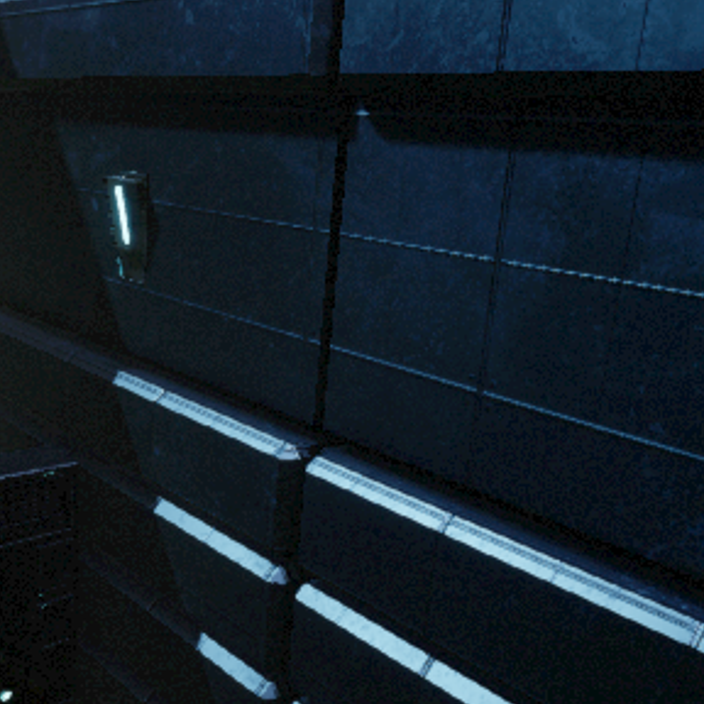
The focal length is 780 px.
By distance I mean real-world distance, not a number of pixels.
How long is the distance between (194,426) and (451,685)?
2.78 meters

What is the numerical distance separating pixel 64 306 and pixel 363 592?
4.58 metres

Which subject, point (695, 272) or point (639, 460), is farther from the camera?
point (639, 460)

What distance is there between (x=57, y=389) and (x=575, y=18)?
593cm

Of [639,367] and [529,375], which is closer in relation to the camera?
[639,367]

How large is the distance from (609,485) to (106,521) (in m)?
4.96

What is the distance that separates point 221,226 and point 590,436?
333 centimetres

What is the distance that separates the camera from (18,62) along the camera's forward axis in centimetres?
768

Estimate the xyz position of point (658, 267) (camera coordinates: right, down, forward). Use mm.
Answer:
(1469, -395, 3636)

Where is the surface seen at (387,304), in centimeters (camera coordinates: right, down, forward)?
(24, -29, 489)

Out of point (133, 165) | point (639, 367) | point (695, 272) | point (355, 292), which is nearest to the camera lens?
point (695, 272)

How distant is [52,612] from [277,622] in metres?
3.00

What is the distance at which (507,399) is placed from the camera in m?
4.31

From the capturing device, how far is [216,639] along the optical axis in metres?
6.38

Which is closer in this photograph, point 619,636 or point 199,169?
point 619,636

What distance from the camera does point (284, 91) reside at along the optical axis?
5240 millimetres

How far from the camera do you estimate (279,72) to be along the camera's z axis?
511 centimetres

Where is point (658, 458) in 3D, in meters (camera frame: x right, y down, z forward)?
(1.51, 0.53, 3.70)

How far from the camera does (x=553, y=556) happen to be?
159 inches

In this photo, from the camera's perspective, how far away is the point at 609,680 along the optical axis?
12.3ft

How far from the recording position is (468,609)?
171 inches

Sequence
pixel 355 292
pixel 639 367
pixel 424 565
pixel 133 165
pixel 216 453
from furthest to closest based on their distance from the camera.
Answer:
1. pixel 133 165
2. pixel 216 453
3. pixel 355 292
4. pixel 424 565
5. pixel 639 367

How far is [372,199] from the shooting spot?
16.1 ft
